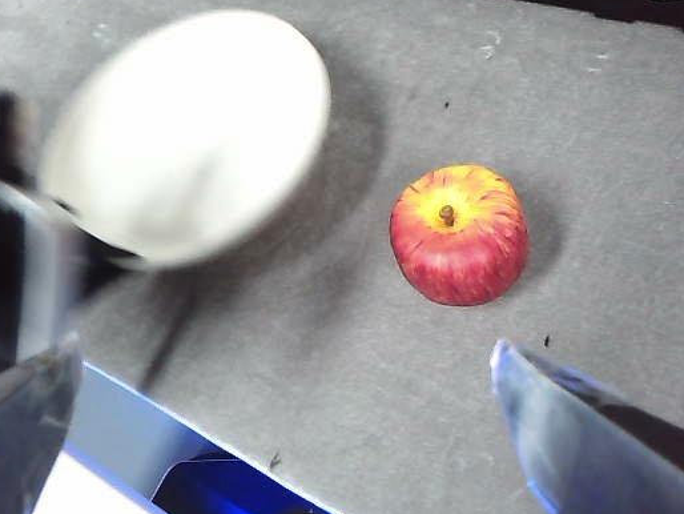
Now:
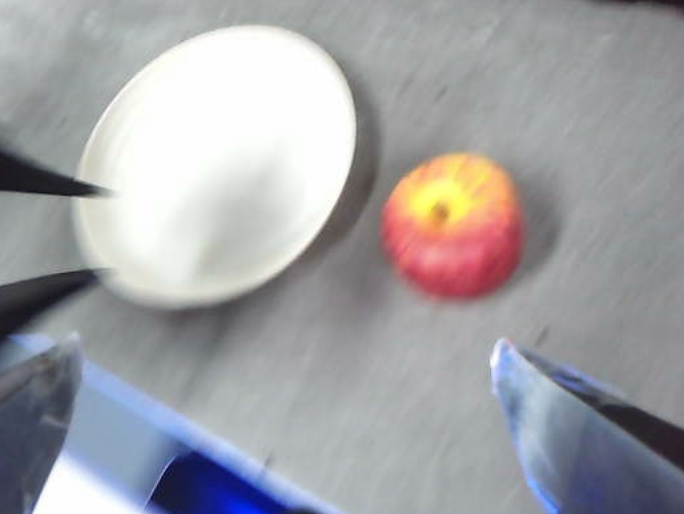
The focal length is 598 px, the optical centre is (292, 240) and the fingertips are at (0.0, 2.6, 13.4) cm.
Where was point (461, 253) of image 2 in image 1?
[466, 258]
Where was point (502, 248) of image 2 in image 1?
[506, 254]
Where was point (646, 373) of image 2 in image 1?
[649, 378]
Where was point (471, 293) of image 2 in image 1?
[477, 297]
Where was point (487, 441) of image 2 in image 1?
[492, 442]
